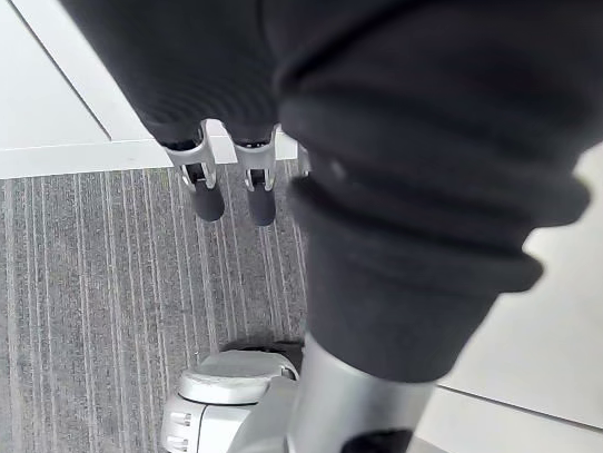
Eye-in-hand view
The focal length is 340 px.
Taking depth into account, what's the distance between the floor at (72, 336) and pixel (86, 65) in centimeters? about 40.6 cm
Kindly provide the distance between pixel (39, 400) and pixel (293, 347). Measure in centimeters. about 39.5 cm
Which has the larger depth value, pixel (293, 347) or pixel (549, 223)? pixel (293, 347)
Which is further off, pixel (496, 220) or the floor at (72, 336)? the floor at (72, 336)
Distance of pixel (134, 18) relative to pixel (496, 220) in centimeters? about 7.7 cm
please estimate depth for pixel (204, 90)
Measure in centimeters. about 8.6 cm
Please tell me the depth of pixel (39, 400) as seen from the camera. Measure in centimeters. about 53.1 cm
